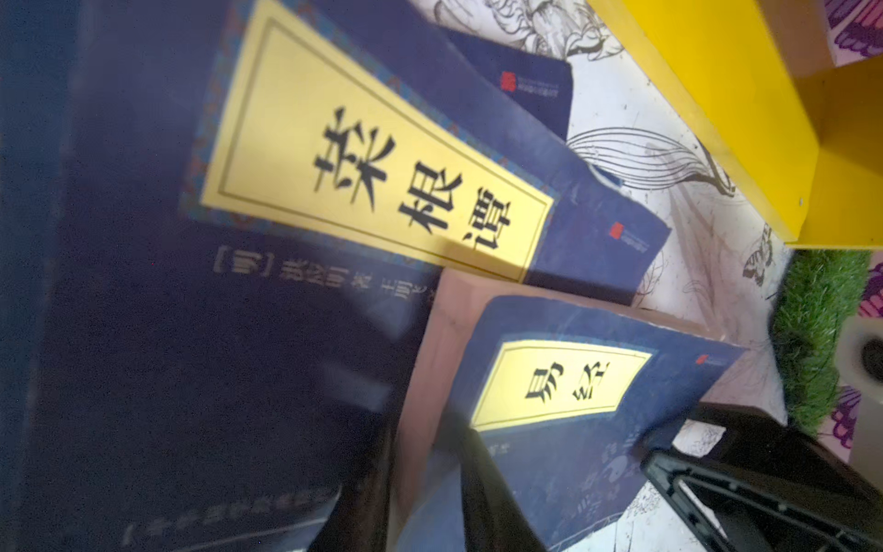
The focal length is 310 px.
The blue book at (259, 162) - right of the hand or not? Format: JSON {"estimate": false}
